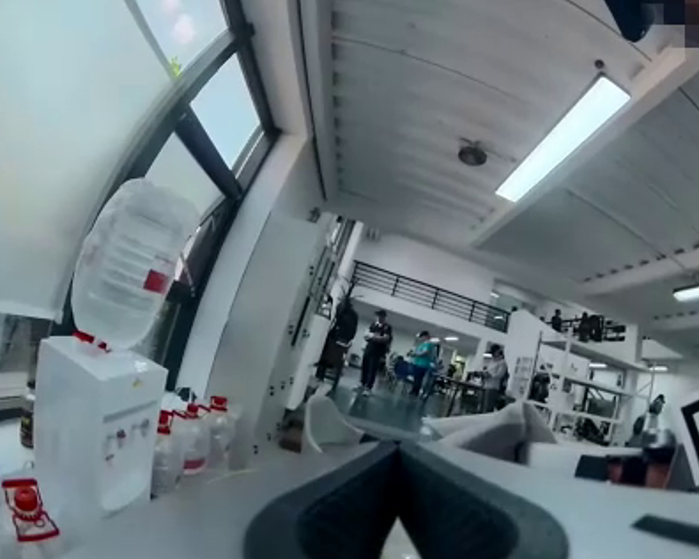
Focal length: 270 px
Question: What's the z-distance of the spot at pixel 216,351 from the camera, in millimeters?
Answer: I'd say 1753 mm.

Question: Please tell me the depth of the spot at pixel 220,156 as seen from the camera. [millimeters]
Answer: The camera is 1639 mm from the spot at pixel 220,156.

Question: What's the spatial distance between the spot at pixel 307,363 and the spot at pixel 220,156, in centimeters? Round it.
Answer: Around 199 cm.

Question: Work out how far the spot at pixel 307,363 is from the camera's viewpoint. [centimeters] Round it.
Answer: I'd estimate 268 cm.

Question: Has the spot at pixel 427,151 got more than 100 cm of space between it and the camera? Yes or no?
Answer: Yes.

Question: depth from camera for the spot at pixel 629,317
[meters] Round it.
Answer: 2.79 m from the camera.

